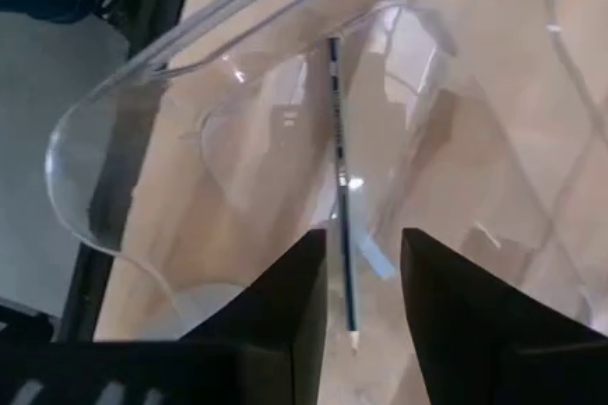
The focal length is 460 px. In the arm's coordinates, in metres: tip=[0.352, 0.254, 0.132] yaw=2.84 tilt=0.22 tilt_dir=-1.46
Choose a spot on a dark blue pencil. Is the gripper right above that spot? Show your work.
Dark blue pencil: pixel (341, 183)
Spot straight below the gripper: (368, 163)
Offset right in the picture ~ -0.014 m
Offset up in the picture ~ -0.011 m
Picture right, in the arm's axes = (cos(yaw), sin(yaw)) = (cos(2.84), sin(2.84)) = (-0.955, 0.297)
Picture up, in the arm's axes = (-sin(yaw), cos(yaw)) = (-0.297, -0.955)
Move = offset right * picture right + offset up * picture up = -0.014 * (-0.955, 0.297) + (-0.011) * (-0.297, -0.955) = (0.017, 0.006) m
New position = tip + move = (0.352, 0.254) + (0.017, 0.006) = (0.369, 0.260) m
Distance to move = sqrt(0.017**2 + 0.006**2) = 0.018 m
Lined up (within 0.02 m)? 0.018 < 0.02, so yes
